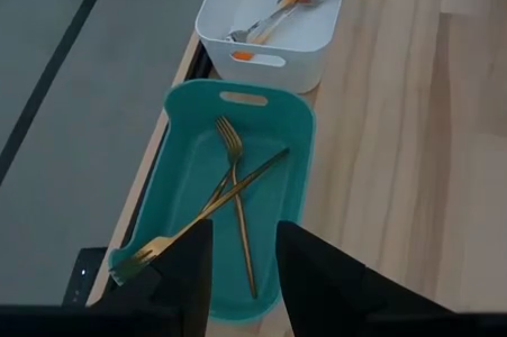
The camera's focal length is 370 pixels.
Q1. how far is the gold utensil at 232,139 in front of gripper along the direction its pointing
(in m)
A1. 0.290 metres

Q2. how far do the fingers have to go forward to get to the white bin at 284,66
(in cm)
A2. 28.6 centimetres

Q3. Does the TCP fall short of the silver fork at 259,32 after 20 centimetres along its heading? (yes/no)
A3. Yes

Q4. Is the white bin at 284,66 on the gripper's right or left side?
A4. Right

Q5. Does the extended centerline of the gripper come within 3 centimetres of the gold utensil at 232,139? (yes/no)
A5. No

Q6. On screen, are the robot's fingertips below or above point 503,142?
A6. Below

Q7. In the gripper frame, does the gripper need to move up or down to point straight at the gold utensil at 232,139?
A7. Down

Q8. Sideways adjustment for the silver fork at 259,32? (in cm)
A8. Right: 3.8 centimetres

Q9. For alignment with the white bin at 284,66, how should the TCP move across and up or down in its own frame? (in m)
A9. Right: 0.056 metres, up: 0.036 metres

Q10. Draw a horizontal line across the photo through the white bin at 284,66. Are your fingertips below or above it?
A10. Below

